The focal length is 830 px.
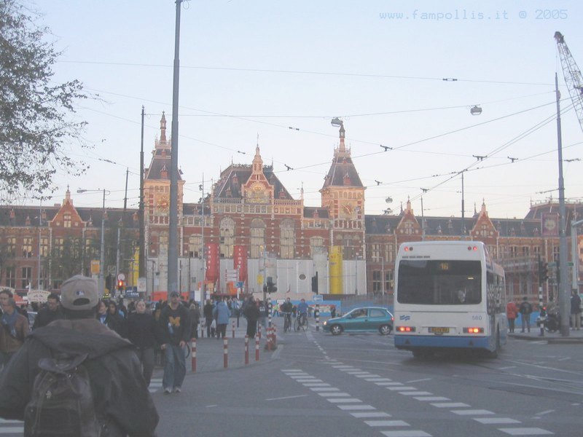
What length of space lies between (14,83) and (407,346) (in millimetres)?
11213

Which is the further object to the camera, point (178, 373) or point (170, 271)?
point (170, 271)

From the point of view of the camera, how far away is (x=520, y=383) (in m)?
16.2

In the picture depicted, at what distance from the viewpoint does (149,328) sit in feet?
46.1

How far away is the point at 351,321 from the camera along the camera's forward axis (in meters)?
40.1

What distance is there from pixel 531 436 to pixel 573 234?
37.1 metres

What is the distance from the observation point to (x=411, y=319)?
20781mm

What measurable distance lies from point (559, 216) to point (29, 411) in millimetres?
33830

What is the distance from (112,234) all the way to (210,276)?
29.3 feet

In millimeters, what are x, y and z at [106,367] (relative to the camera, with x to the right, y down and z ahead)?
(-978, 789, 4398)

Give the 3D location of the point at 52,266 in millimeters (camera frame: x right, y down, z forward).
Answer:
(-20359, 4121, 70688)

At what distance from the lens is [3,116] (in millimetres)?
17922

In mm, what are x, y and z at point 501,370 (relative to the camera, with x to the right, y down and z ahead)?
(4903, 3556, 19453)

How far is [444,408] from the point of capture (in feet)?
40.2

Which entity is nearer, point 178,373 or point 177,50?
point 178,373

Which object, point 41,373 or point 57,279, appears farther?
point 57,279

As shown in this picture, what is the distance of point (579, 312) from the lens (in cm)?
3991

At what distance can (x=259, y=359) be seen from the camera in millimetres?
23031

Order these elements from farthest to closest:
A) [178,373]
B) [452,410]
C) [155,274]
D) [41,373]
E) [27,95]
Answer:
[155,274], [27,95], [178,373], [452,410], [41,373]

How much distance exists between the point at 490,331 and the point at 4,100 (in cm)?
1270

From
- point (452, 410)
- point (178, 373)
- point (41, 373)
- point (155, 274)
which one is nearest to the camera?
point (41, 373)

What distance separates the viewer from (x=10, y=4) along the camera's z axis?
17.9 m

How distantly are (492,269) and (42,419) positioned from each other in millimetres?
19613
